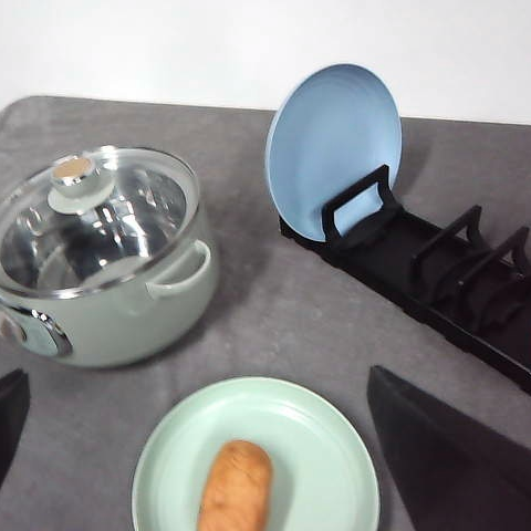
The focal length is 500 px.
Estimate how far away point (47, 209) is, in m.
0.59
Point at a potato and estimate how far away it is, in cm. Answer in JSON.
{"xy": [237, 491], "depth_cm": 38.2}
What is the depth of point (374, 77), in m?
0.57
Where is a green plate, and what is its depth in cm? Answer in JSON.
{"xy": [325, 487], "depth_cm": 41.7}
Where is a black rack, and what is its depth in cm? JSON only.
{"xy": [430, 262], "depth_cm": 55.2}
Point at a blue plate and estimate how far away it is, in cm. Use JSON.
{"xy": [335, 129], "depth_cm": 59.2}
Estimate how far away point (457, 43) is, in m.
0.69
